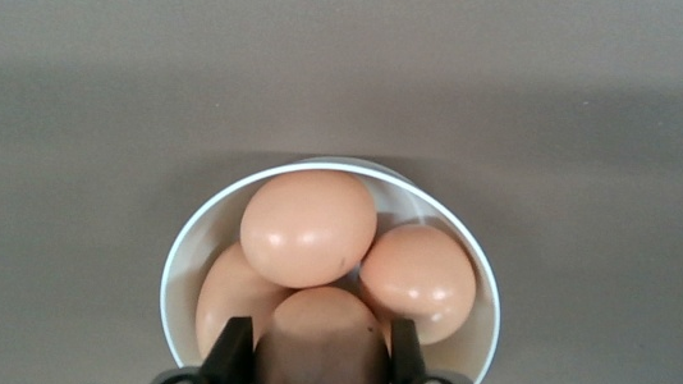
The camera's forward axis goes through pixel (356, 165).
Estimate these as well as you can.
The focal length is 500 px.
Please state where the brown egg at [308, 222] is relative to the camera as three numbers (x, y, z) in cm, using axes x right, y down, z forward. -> (-1.5, 1.8, 15.9)
